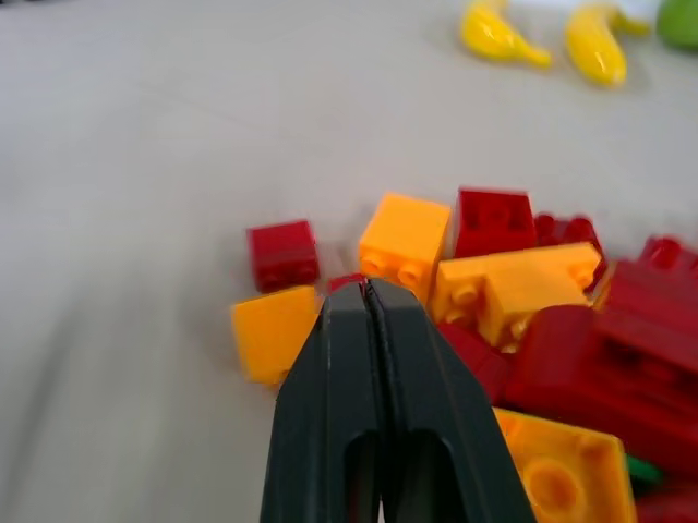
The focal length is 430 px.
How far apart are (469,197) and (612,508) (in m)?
0.13

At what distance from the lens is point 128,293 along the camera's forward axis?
0.20 meters

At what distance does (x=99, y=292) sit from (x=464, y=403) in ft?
0.61

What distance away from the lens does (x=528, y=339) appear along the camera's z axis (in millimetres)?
144

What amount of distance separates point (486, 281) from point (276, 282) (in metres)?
0.09

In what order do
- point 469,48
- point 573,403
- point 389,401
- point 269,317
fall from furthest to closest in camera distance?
point 469,48 > point 269,317 > point 573,403 > point 389,401

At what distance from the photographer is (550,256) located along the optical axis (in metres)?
0.17

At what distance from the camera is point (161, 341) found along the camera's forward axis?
0.18 metres

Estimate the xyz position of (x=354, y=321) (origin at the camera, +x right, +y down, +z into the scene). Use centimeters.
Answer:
(0.2, 1.0, 7.2)

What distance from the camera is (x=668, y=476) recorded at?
11.8cm

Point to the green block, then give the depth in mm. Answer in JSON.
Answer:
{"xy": [647, 472], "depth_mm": 119}

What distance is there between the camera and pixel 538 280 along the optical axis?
16.5cm

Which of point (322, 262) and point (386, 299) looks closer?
point (386, 299)

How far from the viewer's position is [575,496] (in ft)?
0.33

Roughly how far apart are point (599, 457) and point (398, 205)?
119mm

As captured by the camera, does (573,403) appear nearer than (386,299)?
No

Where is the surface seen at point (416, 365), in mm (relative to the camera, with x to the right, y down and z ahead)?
(11, 16, 64)

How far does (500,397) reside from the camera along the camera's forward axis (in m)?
0.14
